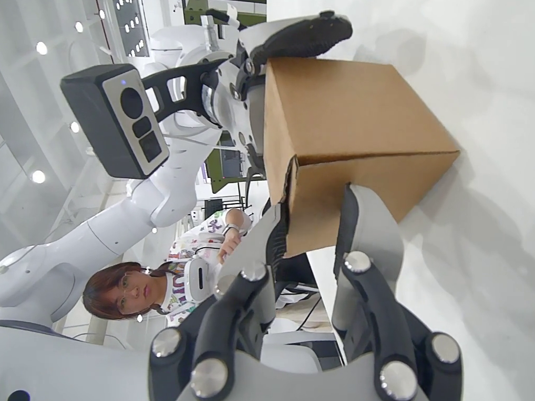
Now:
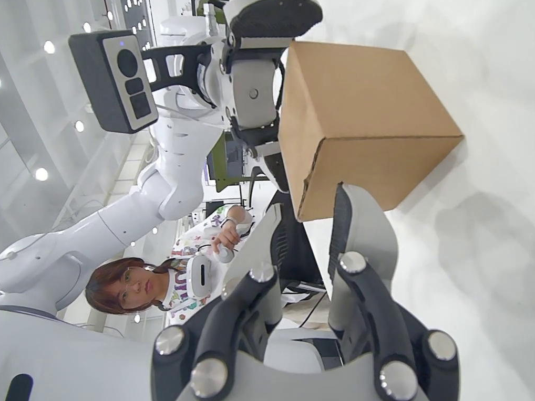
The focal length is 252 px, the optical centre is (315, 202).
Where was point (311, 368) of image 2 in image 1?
[309, 369]
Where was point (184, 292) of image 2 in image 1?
[182, 295]
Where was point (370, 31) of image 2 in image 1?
[356, 38]
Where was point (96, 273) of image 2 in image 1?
[93, 280]
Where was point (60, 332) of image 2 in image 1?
[56, 346]
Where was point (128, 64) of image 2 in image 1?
moved
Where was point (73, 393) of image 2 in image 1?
out of view
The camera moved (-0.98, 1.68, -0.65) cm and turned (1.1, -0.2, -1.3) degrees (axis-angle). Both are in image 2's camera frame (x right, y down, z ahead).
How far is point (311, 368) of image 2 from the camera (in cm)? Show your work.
Match in image 1: (309, 369)
Lens distortion: too large to triangulate
Depth ≈ 46.5 cm
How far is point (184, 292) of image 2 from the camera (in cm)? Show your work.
Match in image 1: (182, 295)
Lens distortion: small
Without the rotation = (182, 295) rotated by (-1.1, 0.2, 1.3) degrees = (180, 297)
Parallax in y = 297 − 292 = 5 px, too small to triangulate
Depth ≈ 89.6 cm
